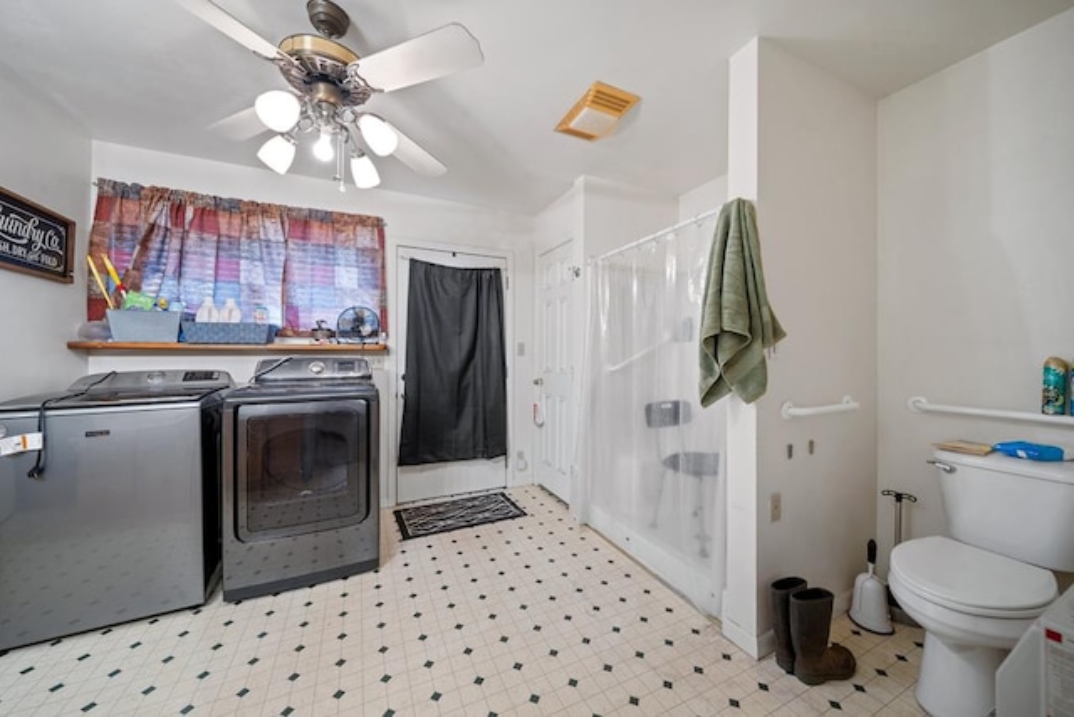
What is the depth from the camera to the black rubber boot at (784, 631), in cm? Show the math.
Opposite edges: (798, 576), (784, 671)
True size across the view ≈ 36.4 cm
Size in the image = √((798 - 784)² + (671 - 576)²) = 96 px
Focal length ≈ 380 px
Depth = focal length · true size / size in the image = 380 · 36.4 / 96 = 144.1 cm
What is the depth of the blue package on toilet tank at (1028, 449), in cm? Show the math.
Opposite edges: (993, 445), (1065, 456)
True size across the view ≈ 26.6 cm
Size in the image = √((1065 - 993)² + (456 - 445)²) = 73 px
Depth = focal length · true size / size in the image = 380 · 26.6 / 73 = 138.5 cm
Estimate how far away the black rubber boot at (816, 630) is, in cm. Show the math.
Opposite edges: (816, 587), (826, 683)
True size across the view ≈ 34.8 cm
Size in the image = √((826 - 816)² + (683 - 587)²) = 97 px
Depth = focal length · true size / size in the image = 380 · 34.8 / 97 = 136.3 cm
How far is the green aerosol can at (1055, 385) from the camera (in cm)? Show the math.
Opposite edges: (1057, 356), (1056, 415)
True size across the view ≈ 21.6 cm
Size in the image = √((1057 - 1056)² + (415 - 356)²) = 59 px
Depth = focal length · true size / size in the image = 380 · 21.6 / 59 = 139.1 cm
